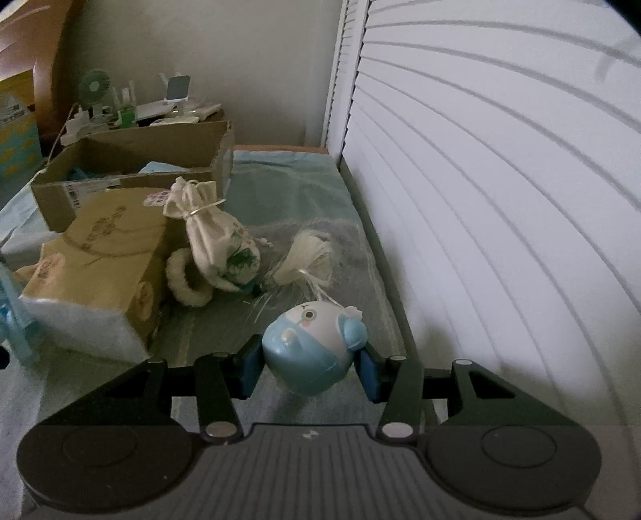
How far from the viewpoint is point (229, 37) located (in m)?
0.660

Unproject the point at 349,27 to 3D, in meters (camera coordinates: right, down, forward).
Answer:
(0.096, -0.618, 0.549)

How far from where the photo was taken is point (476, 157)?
0.144 m

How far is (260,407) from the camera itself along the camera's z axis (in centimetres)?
16.2

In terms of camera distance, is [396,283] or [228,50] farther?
[228,50]

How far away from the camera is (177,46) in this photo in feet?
2.123

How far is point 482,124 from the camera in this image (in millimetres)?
134

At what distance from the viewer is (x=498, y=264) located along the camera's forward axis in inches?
5.16

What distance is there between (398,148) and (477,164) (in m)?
0.126

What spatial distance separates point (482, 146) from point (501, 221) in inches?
1.82

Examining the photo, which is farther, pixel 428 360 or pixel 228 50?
pixel 228 50

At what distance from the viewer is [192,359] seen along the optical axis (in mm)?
178

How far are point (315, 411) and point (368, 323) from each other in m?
0.079

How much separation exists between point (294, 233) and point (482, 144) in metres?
0.180

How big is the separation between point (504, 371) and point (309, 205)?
0.250 meters

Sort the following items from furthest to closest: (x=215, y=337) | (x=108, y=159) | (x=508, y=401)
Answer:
1. (x=108, y=159)
2. (x=215, y=337)
3. (x=508, y=401)

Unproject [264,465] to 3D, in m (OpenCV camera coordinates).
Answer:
(-0.008, 0.033, 0.044)

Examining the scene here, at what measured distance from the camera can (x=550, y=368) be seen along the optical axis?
0.090 m

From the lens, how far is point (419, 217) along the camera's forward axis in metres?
0.221

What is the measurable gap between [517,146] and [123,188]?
28.4 cm

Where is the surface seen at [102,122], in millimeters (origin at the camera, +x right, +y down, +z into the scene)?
(-581, -424, 595)

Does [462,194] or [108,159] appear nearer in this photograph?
[462,194]

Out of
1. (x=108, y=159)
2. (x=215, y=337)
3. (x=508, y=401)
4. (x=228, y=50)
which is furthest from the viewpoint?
(x=228, y=50)
